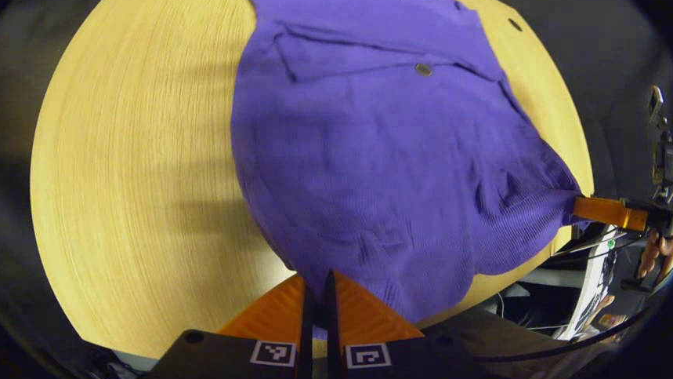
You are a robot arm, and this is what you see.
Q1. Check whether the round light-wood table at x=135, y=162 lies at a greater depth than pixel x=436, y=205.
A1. No.

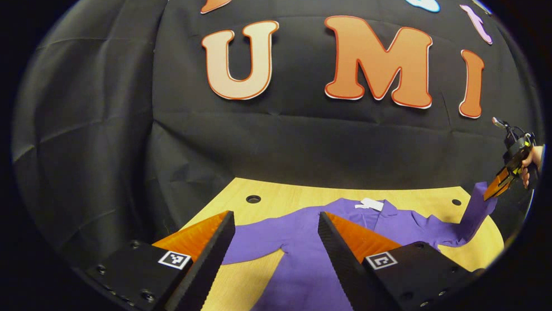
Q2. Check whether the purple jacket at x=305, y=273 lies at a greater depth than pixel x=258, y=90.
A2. No.

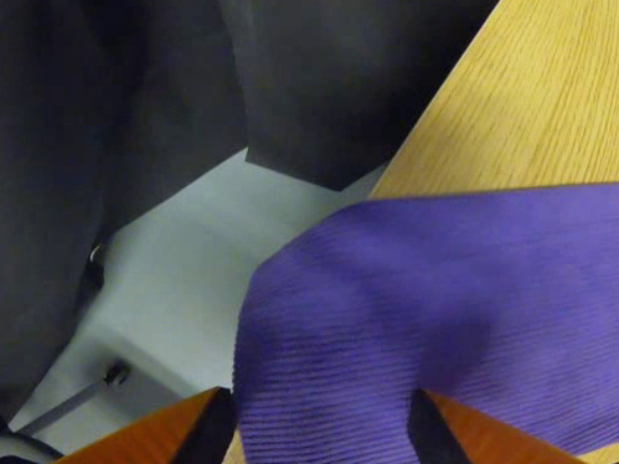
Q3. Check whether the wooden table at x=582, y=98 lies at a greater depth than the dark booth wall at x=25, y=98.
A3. No.

